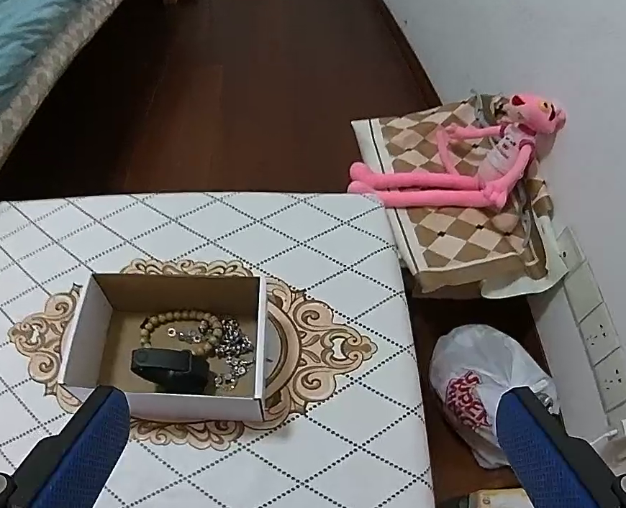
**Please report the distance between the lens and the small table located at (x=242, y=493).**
35.1 centimeters

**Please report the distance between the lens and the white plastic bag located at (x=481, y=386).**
69.4 centimeters

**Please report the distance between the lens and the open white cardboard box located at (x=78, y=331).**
36.8 centimeters

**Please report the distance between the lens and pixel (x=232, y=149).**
130.2 centimeters

